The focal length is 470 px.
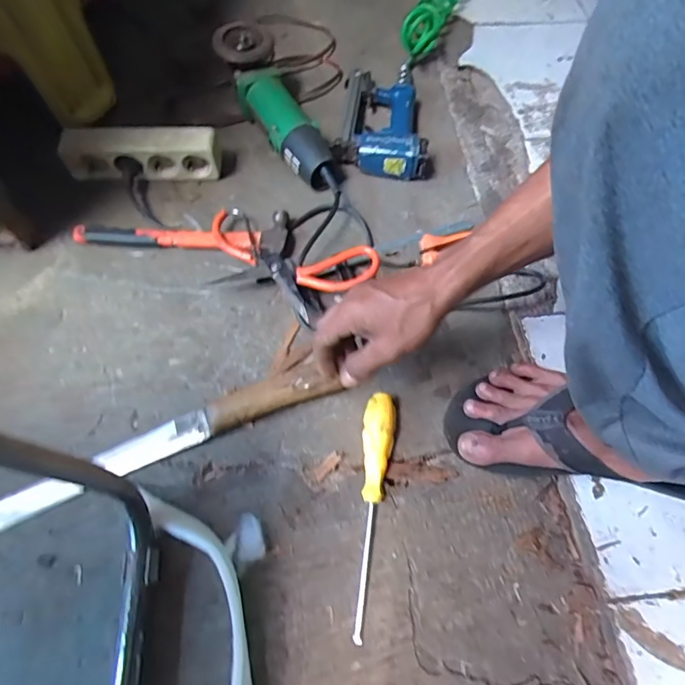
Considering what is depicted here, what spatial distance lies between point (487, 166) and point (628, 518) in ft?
1.62

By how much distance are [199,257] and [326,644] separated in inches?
17.44

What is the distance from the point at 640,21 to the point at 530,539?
1.409ft

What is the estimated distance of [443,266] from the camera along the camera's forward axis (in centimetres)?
38.6

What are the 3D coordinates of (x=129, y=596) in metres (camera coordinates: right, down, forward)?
(-0.181, 0.216, 0.402)

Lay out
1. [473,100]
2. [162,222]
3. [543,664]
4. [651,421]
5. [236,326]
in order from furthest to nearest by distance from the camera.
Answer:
[473,100] > [162,222] > [236,326] > [543,664] > [651,421]

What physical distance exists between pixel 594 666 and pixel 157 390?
0.49 metres

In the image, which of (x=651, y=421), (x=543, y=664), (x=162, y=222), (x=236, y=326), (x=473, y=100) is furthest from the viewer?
(x=473, y=100)

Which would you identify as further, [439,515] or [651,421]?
[439,515]

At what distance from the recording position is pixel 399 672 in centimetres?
40.5

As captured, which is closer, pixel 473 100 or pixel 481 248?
pixel 481 248

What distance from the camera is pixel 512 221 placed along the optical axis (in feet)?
1.22

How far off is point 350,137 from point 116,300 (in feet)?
1.24

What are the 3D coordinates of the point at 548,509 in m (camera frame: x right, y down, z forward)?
(0.207, 0.167, 0.475)

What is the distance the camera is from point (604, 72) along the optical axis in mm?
181

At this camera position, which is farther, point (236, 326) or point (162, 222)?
point (162, 222)

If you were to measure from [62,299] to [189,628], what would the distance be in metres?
0.39

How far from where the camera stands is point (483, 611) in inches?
16.87

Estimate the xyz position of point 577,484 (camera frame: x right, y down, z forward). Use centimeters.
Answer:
(23.4, 14.2, 47.2)

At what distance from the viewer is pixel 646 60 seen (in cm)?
16.5

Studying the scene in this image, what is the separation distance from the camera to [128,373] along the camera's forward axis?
52.1 cm

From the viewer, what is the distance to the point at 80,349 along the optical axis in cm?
53.6

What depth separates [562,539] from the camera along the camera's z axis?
0.46m
